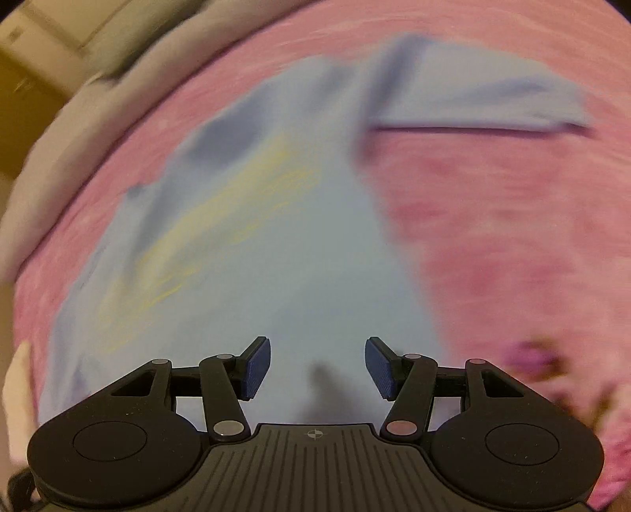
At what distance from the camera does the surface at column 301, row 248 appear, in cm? The z-distance from the camera to the surface at column 301, row 248 is 21.7cm.
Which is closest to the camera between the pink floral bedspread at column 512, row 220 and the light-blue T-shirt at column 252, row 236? Out of the pink floral bedspread at column 512, row 220 and the light-blue T-shirt at column 252, row 236, closest to the camera is the pink floral bedspread.
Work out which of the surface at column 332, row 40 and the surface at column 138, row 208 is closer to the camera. Of the surface at column 332, row 40 and the surface at column 138, row 208, nearest the camera position is the surface at column 332, row 40.
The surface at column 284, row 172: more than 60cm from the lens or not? No.
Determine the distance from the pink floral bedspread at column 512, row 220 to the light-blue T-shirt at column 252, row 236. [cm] Measured point to point, the pink floral bedspread at column 512, row 220 and the light-blue T-shirt at column 252, row 236 are 19.8cm apart.
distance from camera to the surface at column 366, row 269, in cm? The photo places the surface at column 366, row 269 at a depth of 19.2cm.
